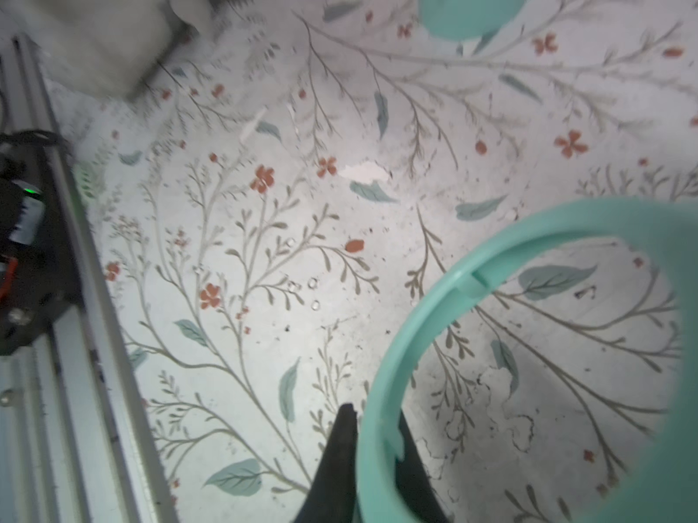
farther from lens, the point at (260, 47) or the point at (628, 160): the point at (260, 47)
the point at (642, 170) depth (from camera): 12.3 cm
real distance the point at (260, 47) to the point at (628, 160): 25.8 cm
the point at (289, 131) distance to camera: 20.4 cm
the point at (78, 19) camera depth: 23.0 cm
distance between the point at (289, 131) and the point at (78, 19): 18.2 cm
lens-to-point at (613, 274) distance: 11.8 cm
